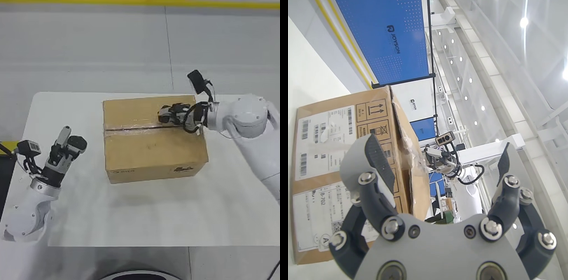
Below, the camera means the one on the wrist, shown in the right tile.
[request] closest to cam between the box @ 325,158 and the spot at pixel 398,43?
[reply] The box @ 325,158.
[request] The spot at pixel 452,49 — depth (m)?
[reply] About 9.471 m.
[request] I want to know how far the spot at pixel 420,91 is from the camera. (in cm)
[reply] About 282.7 cm.
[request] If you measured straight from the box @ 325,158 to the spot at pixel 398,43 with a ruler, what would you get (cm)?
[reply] About 220.5 cm.
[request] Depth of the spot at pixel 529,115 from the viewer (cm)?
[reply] About 679.4 cm.
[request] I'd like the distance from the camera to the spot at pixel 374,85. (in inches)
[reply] About 97.8 in.
